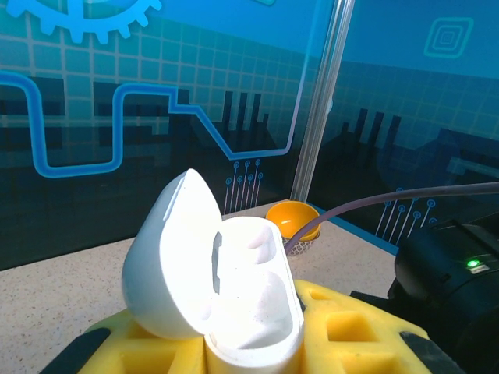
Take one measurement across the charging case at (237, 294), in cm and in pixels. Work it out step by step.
Actual size: about 3.8 cm
Edges: (140, 230), (302, 338)
Apparent size = sqrt((302 - 140)^2 + (338 - 230)^2) = 195 px
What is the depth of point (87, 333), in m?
0.062
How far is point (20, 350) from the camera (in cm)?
35.3
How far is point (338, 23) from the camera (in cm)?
76.3
